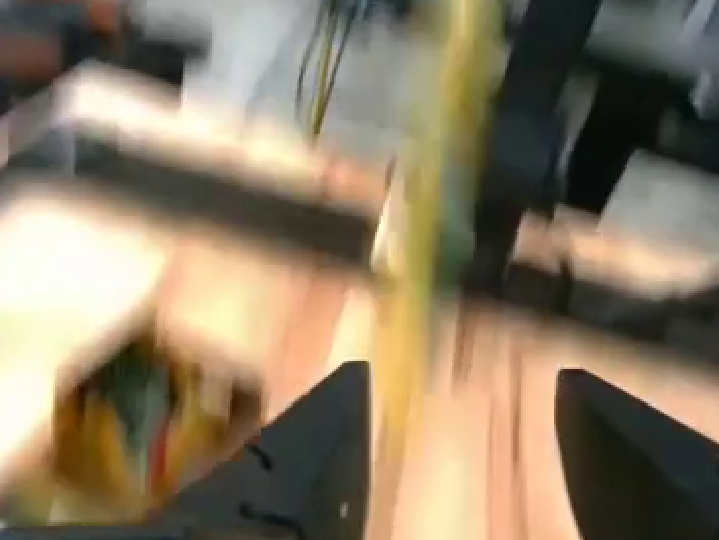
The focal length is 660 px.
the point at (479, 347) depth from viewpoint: 49.5 centimetres
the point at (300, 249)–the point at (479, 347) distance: 16.1 centimetres
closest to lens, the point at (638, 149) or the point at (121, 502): the point at (121, 502)
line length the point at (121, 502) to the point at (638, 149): 72.3 centimetres
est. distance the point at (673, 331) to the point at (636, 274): 9.3 centimetres
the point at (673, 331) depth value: 53.3 centimetres
